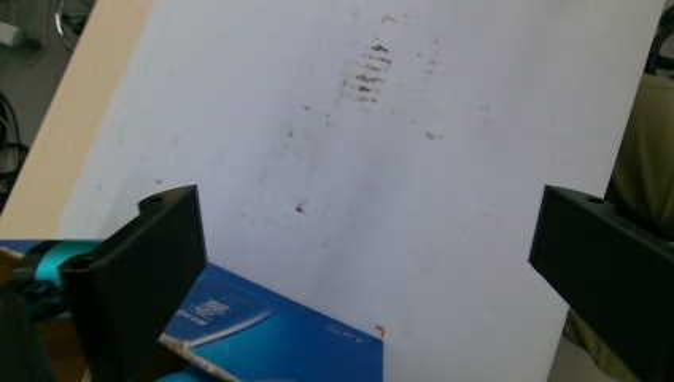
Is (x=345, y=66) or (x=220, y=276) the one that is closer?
(x=220, y=276)

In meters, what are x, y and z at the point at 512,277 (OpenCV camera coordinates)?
(0.158, 0.078, 0.309)

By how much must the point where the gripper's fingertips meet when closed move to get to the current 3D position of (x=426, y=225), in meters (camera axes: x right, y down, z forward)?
(0.074, 0.024, 0.209)

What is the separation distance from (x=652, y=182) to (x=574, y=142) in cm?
22.9

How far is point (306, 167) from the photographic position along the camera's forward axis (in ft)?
1.13

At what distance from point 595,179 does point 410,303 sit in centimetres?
20.1

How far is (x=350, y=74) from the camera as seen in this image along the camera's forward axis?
1.147ft

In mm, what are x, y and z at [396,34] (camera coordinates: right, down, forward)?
(60, -159, 349)

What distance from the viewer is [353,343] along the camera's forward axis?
26.9 cm

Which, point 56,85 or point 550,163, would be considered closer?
point 550,163

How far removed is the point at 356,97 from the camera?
346 mm

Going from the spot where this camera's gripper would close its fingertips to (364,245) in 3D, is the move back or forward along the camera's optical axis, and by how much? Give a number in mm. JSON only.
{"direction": "forward", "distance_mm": 213}

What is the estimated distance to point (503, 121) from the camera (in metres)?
0.33

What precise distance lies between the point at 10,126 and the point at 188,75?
1191 mm

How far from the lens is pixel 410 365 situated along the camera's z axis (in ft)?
1.02

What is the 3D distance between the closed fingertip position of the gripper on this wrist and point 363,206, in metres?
0.22

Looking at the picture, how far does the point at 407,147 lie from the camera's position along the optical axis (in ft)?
1.09

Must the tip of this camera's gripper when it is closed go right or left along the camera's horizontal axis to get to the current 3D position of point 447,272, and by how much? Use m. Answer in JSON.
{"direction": "right", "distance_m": 0.091}

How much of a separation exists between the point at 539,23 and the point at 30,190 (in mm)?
563

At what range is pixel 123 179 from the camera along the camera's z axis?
1.197 ft

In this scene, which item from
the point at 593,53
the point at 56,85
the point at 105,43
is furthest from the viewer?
the point at 56,85

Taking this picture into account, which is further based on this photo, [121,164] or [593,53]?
[121,164]

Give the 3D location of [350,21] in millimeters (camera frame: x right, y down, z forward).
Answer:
(14, -176, 357)

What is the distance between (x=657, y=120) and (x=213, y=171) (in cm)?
53.4

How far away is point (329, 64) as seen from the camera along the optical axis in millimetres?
354

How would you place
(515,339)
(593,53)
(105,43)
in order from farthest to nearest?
(105,43)
(593,53)
(515,339)
